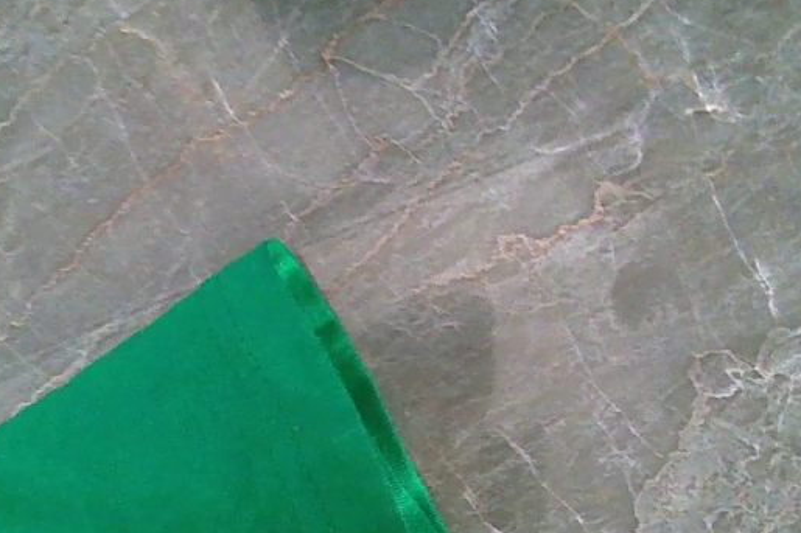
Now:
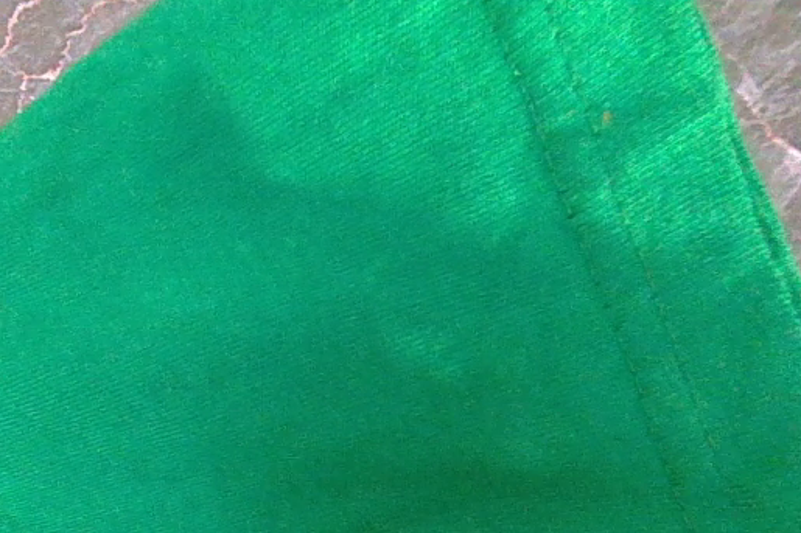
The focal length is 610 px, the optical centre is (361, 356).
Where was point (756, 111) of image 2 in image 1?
[472, 506]
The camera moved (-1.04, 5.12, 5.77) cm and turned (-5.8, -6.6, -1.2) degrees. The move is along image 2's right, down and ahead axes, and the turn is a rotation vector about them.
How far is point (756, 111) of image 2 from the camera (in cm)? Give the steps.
In image 1: (472, 506)
Lens distortion: small
Without the rotation = (472, 506) rotated by (5.8, 6.6, 1.2) degrees = (541, 448)
Shift in y = 448 - 111 = 337 px
Pixels from centre = 448 - 356 = 92 px
Depth = (focal length * move down - pixels from centre * move ahead) / shift = (610 * 5.12 - 92 * 5.77) / 337 = (3123.2 - 530.84) / 337 = 2592.36 / 337 = 7.7 cm
